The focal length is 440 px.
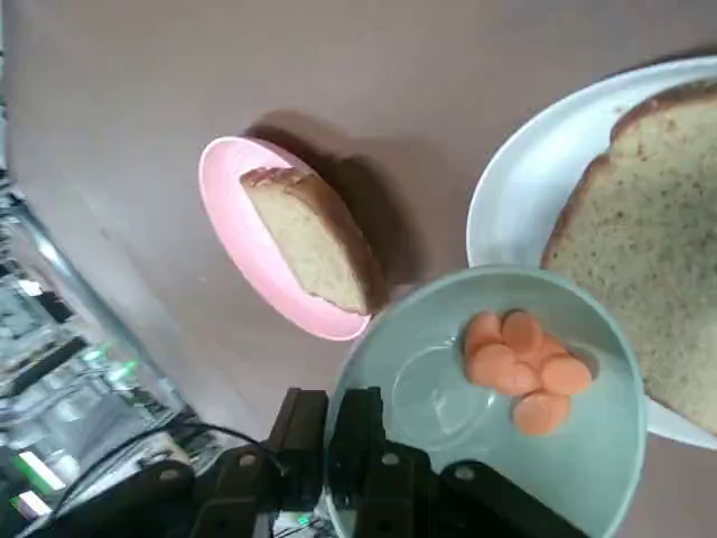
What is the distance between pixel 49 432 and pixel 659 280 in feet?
10.891

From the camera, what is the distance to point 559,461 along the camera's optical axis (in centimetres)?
16.4

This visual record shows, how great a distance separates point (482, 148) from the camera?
0.220 metres

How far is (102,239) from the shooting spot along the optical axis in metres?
0.933

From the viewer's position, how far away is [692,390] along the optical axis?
0.193 m

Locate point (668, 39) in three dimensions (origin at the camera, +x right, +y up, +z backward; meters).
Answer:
(0.106, 0.081, -0.149)

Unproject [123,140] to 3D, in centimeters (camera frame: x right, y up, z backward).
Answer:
(-29.1, 16.3, -52.5)

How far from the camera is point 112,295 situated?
1308 millimetres

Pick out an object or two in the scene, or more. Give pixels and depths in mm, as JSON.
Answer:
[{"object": "pale green dish", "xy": [493, 397], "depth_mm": 181}, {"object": "plate", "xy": [504, 219], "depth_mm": 223}]

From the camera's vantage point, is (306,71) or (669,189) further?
(306,71)

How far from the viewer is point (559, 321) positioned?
158mm

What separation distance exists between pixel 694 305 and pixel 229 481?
7.20 inches

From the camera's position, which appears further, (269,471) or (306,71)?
(306,71)

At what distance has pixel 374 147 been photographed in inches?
10.54

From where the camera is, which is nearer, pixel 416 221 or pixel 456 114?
pixel 456 114

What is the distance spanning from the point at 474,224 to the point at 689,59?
0.348 ft

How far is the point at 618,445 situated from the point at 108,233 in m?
0.952

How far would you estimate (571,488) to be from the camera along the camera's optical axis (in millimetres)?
156
